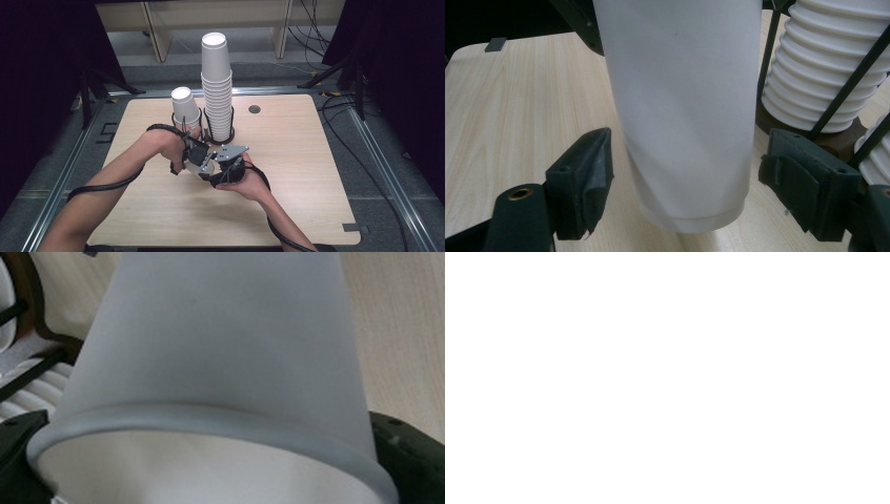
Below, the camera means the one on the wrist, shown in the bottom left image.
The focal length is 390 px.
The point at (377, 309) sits 19.3 centimeters from the camera.
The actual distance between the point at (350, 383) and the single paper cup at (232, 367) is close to 2.4 centimeters.
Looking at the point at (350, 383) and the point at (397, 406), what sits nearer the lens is the point at (350, 383).
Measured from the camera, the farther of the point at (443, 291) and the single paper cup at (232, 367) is the point at (443, 291).
